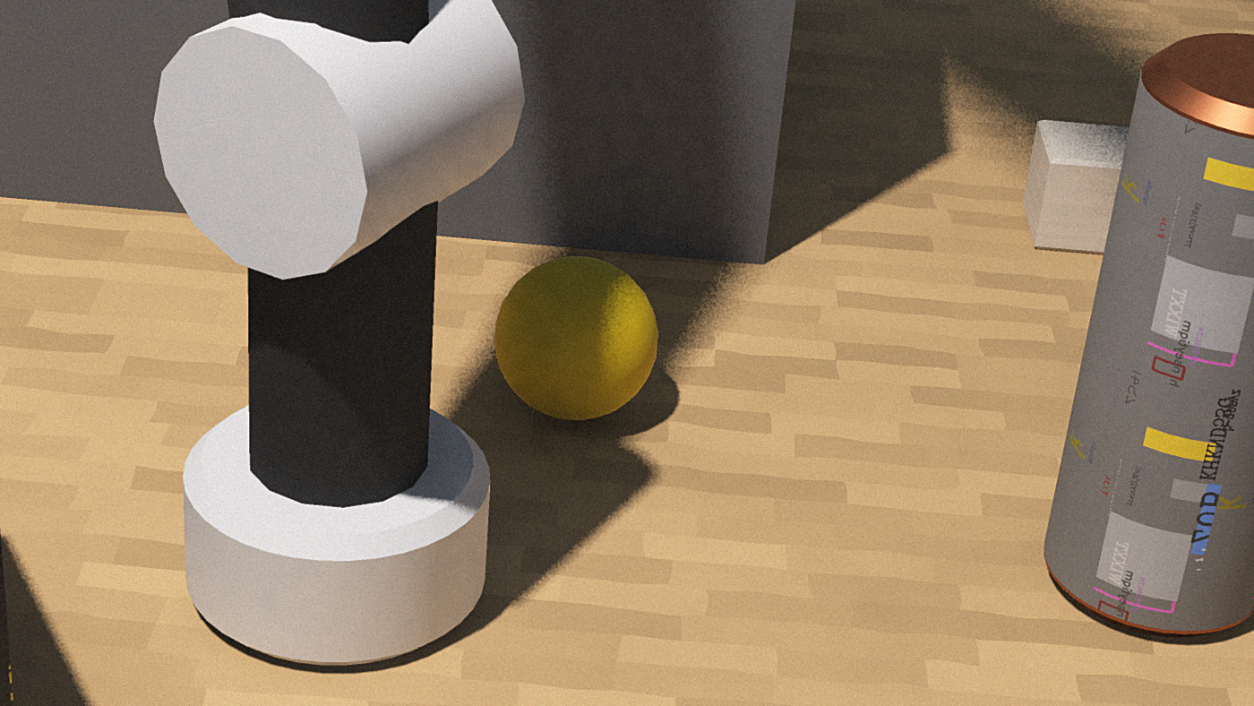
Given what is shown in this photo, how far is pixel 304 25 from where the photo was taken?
433mm

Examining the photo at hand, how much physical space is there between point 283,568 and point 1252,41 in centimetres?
24.2

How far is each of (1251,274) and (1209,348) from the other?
0.065ft

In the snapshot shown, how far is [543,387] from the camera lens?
0.572 m

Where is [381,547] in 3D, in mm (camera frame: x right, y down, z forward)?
(-53, 42, 480)

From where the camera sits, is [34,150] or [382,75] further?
[34,150]

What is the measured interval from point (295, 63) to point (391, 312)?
0.210 ft

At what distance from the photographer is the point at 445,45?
45.2 cm

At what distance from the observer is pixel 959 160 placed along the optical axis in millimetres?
757

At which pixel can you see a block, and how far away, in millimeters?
[1073, 185], 690 millimeters

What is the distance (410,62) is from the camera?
443 millimetres

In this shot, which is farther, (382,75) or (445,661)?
(445,661)

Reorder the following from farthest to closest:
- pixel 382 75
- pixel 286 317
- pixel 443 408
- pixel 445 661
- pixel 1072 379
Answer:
pixel 1072 379 > pixel 443 408 > pixel 445 661 > pixel 286 317 > pixel 382 75

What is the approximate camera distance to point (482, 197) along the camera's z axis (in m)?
0.672

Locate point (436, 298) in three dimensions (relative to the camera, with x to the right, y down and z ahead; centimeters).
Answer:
(-5.5, -1.6, 64.5)

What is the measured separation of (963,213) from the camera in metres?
0.721

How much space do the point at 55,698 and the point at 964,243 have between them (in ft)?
1.105

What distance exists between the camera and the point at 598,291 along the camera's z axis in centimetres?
57.1
